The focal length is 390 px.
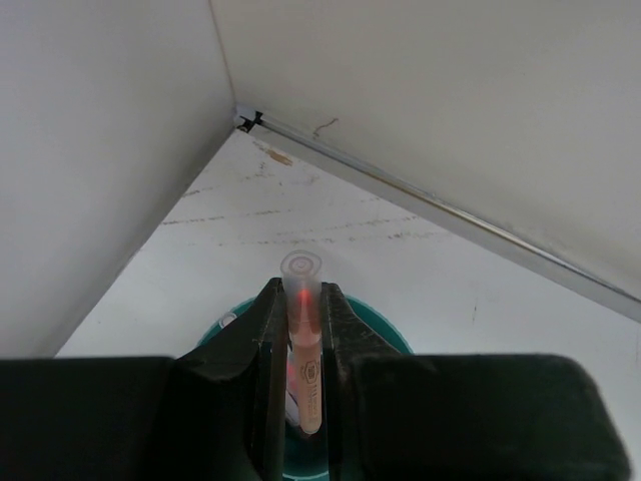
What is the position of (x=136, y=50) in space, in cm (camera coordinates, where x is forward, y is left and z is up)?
(29.0, 13.9, 14.6)

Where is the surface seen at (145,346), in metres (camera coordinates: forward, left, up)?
(0.320, 0.146, -0.082)

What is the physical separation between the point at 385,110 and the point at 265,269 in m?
0.179

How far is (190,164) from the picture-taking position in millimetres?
420

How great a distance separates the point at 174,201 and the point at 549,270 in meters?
0.382

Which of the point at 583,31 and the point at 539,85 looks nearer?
the point at 583,31

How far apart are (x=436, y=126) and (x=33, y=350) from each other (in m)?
0.390

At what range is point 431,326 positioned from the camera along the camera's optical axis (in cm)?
34.4

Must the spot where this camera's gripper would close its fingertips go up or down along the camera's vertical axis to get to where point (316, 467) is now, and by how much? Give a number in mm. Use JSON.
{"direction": "down", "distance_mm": 93}

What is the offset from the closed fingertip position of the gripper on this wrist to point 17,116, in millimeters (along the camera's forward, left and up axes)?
(82, 177, 93)

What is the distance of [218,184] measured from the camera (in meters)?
0.387

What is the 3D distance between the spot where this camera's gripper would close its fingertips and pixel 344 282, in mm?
207

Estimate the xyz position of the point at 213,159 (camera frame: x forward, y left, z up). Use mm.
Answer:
(399, 111, 88)

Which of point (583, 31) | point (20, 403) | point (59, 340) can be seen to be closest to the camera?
point (20, 403)

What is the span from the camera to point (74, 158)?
28.2 cm

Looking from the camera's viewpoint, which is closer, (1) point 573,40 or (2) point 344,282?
(1) point 573,40

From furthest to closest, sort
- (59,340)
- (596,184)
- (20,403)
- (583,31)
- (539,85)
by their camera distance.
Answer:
(59,340), (596,184), (539,85), (583,31), (20,403)

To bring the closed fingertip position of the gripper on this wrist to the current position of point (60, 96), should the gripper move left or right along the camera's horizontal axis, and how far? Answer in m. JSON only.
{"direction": "left", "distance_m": 0.164}

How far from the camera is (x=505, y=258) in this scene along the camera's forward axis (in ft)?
1.236

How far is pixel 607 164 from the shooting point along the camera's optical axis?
0.285 m

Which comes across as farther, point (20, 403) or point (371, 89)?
point (371, 89)

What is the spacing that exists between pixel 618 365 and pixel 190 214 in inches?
16.09

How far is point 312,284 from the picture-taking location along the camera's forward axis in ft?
0.436

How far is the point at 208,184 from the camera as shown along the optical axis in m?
0.386

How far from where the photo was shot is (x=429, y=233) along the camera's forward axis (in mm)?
381

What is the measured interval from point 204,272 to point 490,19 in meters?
0.288

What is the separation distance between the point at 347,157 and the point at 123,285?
0.253 m
